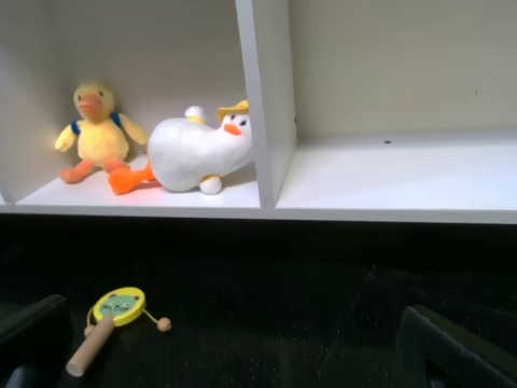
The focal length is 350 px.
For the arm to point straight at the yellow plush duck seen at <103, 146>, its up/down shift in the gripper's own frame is 0.085 m down.
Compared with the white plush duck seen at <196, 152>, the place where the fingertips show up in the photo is lower.
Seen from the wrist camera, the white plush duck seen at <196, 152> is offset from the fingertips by 0.047 m to the left.
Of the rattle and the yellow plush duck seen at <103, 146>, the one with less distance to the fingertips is the rattle.
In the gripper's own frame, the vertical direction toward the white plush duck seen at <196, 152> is down.
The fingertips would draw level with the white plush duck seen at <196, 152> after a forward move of 0.253 m.
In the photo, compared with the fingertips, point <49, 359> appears lower.
